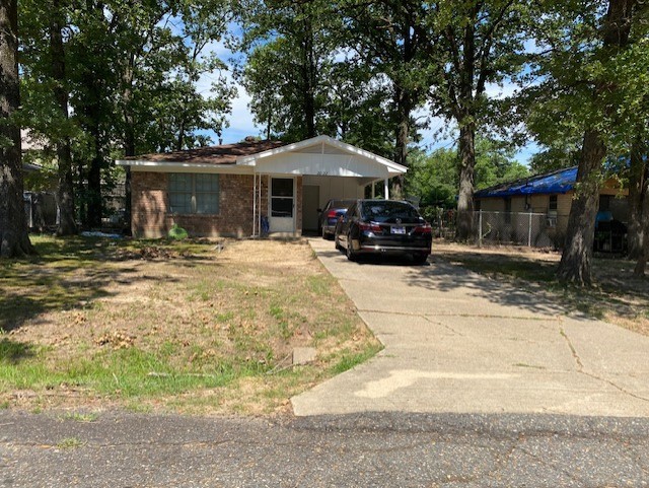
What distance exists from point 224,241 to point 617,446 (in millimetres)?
14547

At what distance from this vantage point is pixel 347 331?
6.36 m

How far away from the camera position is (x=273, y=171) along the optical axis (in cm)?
1791

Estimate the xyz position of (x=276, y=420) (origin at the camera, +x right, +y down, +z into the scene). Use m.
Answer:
(-0.38, 1.39, 3.83)

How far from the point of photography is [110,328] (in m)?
6.09

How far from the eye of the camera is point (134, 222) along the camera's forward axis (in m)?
18.5

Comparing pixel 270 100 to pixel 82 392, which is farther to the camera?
pixel 270 100

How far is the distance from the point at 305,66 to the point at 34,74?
627 inches

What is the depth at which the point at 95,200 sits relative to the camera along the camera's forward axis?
73.0 ft

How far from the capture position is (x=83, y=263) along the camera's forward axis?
10.8 metres

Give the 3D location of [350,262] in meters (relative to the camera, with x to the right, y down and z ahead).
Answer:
(0.63, 0.45, 11.91)

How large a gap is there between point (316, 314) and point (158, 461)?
4.01 meters

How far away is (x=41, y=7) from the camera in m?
13.7

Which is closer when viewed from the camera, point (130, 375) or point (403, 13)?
point (130, 375)

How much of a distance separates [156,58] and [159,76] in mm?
1360

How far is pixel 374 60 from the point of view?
1015 inches

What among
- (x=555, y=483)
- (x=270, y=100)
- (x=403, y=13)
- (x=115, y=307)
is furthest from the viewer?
(x=270, y=100)

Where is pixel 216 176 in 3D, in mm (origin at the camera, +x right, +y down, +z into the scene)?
(-4182, -2631, 18875)

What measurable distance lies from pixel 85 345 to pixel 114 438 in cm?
257

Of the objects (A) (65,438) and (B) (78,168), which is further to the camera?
(B) (78,168)

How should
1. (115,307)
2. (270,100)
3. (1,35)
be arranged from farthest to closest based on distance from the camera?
(270,100) > (1,35) > (115,307)

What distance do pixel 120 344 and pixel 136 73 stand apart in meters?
21.8

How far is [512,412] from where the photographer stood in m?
4.00
